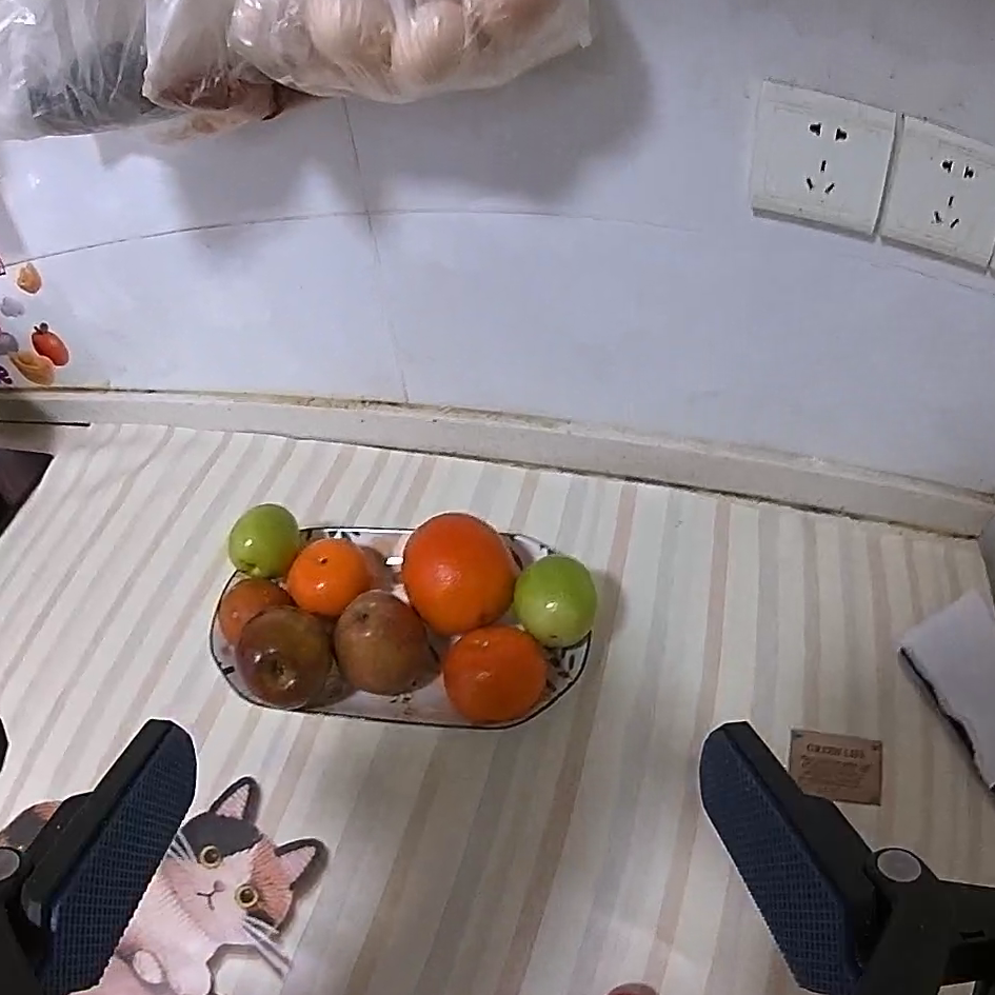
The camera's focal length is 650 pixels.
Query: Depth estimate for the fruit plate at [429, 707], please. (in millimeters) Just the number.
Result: 426
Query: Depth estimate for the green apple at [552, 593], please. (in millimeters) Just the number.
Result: 402
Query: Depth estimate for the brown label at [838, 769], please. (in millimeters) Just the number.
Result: 362
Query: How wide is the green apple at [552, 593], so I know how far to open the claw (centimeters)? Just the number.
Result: 5.2
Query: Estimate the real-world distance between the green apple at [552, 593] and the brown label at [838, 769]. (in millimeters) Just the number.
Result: 235
